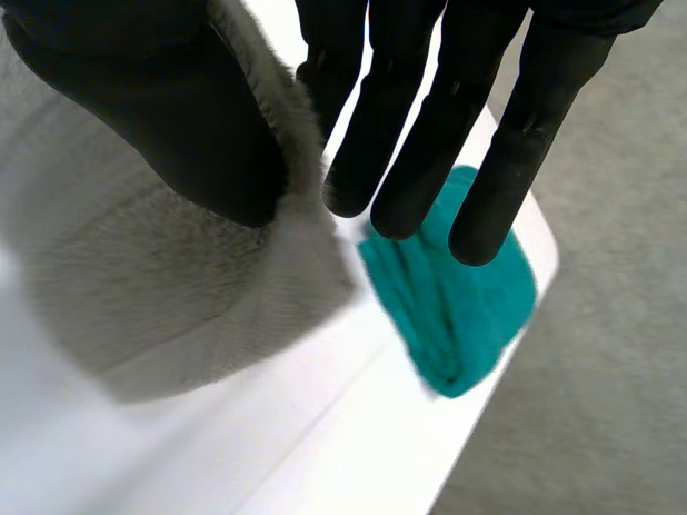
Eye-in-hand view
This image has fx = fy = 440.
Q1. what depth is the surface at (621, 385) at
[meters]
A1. 0.744 meters.

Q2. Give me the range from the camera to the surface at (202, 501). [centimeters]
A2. 24.8 centimeters.

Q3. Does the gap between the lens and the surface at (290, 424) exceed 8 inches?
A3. Yes.

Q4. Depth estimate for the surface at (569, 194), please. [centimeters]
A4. 65.8 centimeters.

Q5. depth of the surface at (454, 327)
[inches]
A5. 14.0 inches.

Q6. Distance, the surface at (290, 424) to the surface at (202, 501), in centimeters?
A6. 7.0 centimeters.

